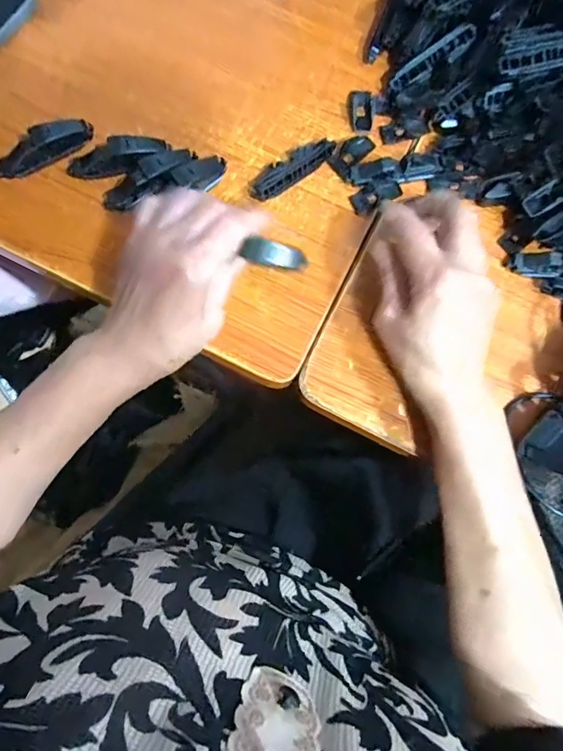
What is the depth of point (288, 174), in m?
0.379
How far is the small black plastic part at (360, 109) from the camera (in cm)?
40.2
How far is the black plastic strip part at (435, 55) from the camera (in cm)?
39.2
